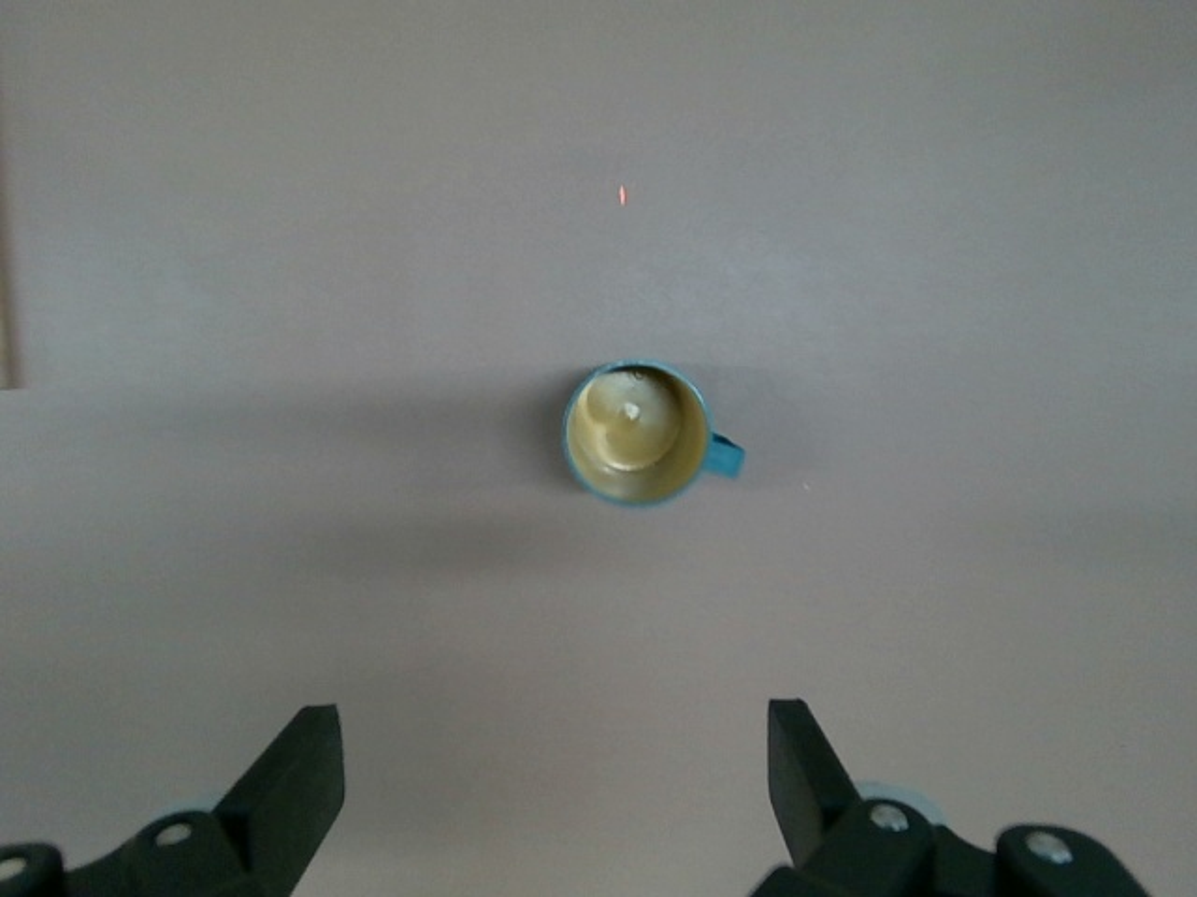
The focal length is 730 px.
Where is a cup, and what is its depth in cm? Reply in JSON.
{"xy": [638, 434], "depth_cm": 49.1}
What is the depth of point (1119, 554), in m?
0.50
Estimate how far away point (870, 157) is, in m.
0.47
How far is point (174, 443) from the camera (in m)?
0.49
